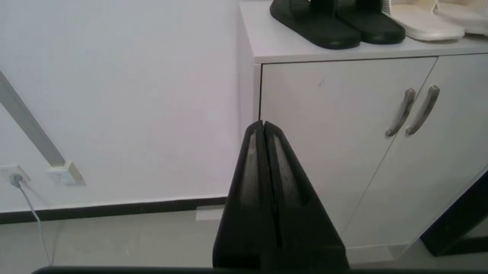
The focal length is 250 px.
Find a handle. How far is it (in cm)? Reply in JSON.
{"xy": [435, 90], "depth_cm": 39.5}
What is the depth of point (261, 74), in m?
0.35
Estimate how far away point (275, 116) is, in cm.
40.1
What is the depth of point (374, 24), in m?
0.38
